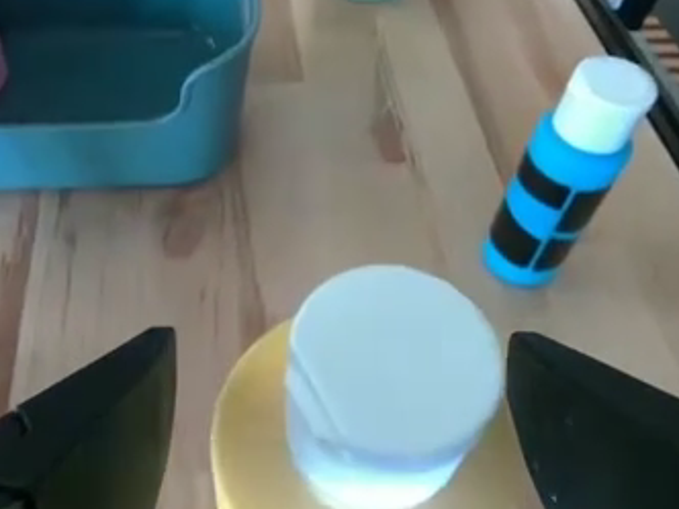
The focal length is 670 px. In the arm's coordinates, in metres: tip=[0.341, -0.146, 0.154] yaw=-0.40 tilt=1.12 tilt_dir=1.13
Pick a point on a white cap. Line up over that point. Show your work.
White cap: pixel (385, 381)
Where the gripper would land: (343, 372)
Error right in the picture ≈ -0.001 m
Error up in the picture ≈ -0.019 m
Picture right, in the arm's axes = (cos(yaw), sin(yaw)) = (cos(-0.40), sin(-0.40)) = (0.921, -0.389)
Picture up, in the arm's axes = (-sin(yaw), cos(yaw)) = (0.389, 0.921)
Move = error right × picture right + error up × picture up = -0.001 × (0.921, -0.389) + (-0.019) × (0.389, 0.921) = (-0.008, -0.017) m
Target = tip + move = (0.341, -0.146) + (-0.008, -0.017) = (0.333, -0.163) m
Distance to move = √((-0.008)² + (-0.017)²) = 0.019 m
Lined up before the move (within 0.02 m)? 0.019 < 0.02, so yes
